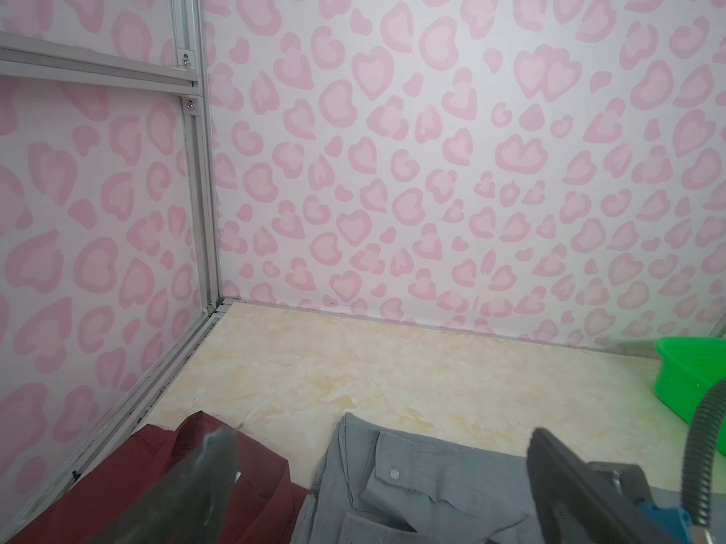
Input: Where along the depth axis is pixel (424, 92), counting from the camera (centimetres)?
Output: 54.0
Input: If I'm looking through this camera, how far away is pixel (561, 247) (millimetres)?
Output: 635
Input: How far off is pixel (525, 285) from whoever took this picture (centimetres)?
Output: 67.5
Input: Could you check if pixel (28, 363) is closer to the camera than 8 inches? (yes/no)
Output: no
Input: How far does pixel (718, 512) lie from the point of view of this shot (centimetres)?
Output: 37.6
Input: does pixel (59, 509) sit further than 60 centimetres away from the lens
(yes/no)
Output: no
